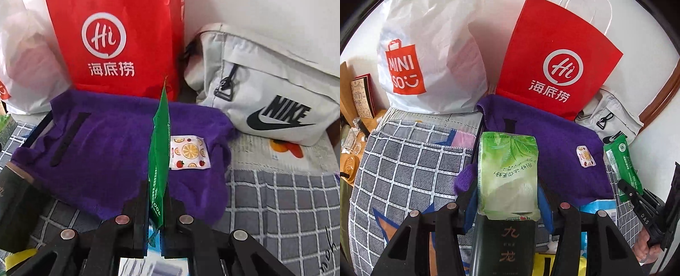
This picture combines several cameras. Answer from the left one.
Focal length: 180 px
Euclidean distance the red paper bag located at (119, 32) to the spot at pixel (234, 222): 325 millimeters
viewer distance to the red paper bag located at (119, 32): 233 millimeters
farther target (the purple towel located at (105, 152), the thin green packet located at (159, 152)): the purple towel
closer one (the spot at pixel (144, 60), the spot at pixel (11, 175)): the spot at pixel (11, 175)
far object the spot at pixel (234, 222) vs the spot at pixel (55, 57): the spot at pixel (55, 57)
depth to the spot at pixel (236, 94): 266 millimeters
